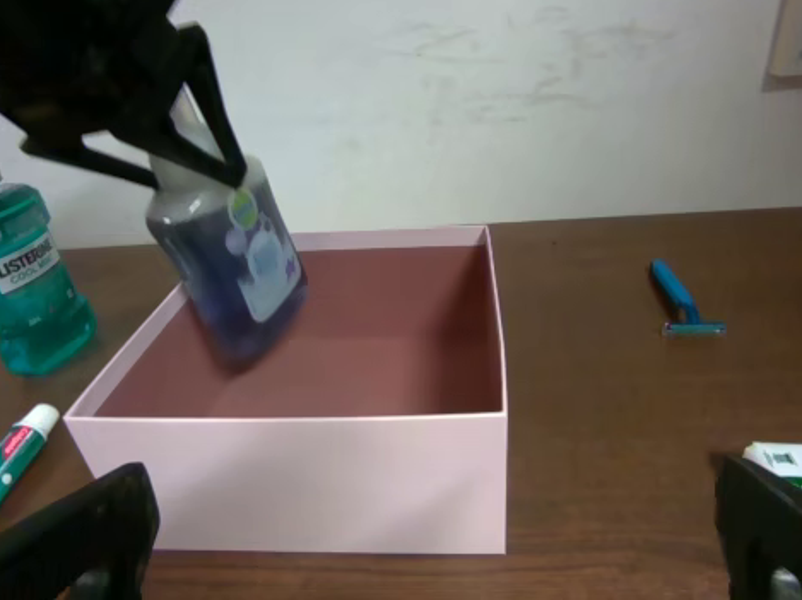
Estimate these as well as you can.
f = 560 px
Along the gripper's pointing direction, the white label seen at (24, 265) lies ahead of the fingertips by 30.0 cm.
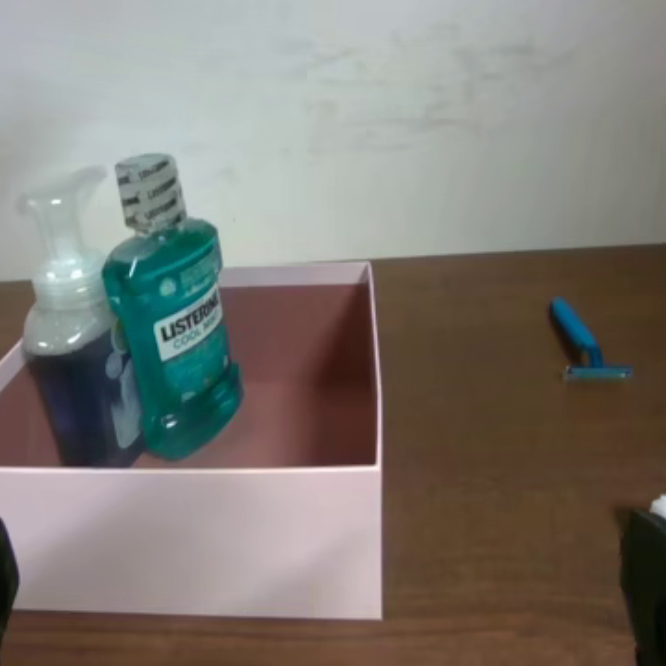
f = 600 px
Along the gripper's pointing direction, the white label seen at (182, 330) lies ahead of the fingertips by 23.2 cm.
